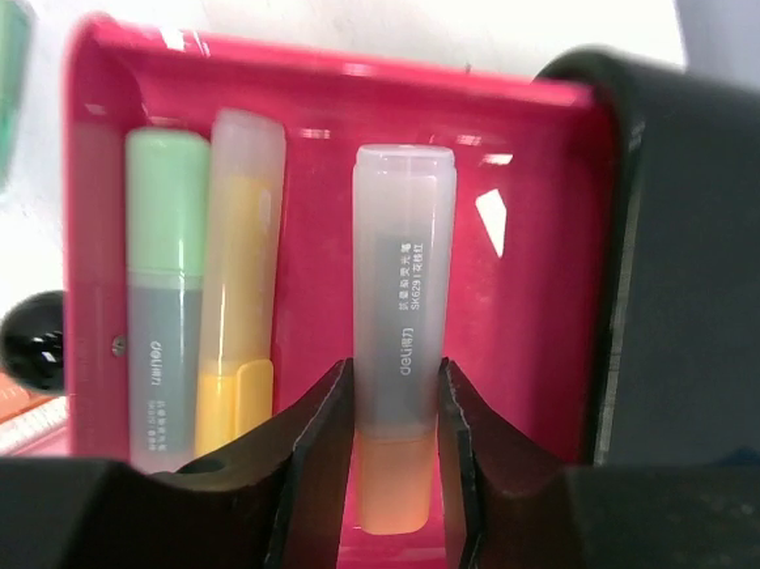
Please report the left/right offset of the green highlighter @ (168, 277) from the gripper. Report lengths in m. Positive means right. -0.066
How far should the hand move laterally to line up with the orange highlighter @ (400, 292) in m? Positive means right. +0.002
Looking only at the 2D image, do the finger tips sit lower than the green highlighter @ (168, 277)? yes
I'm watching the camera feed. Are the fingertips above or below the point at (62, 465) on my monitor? above
